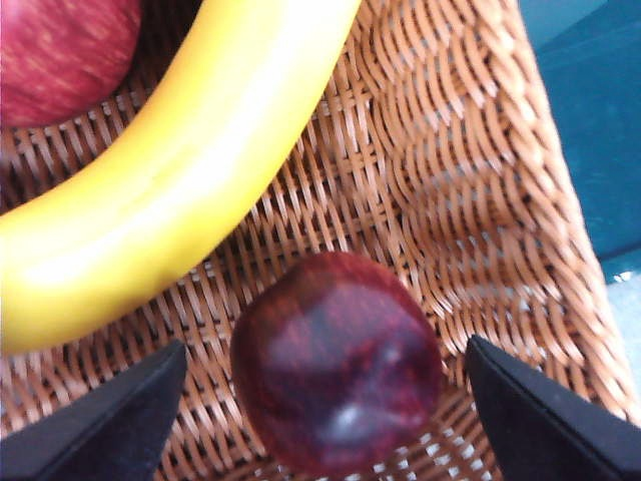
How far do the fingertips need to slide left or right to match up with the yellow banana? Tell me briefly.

From here, 4.4 cm left.

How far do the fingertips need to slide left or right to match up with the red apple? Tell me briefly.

From here, 6.8 cm left.

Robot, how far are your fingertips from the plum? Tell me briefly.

I'd put it at 1.3 cm.

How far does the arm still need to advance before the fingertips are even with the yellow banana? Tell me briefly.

Looks like 1.7 cm.

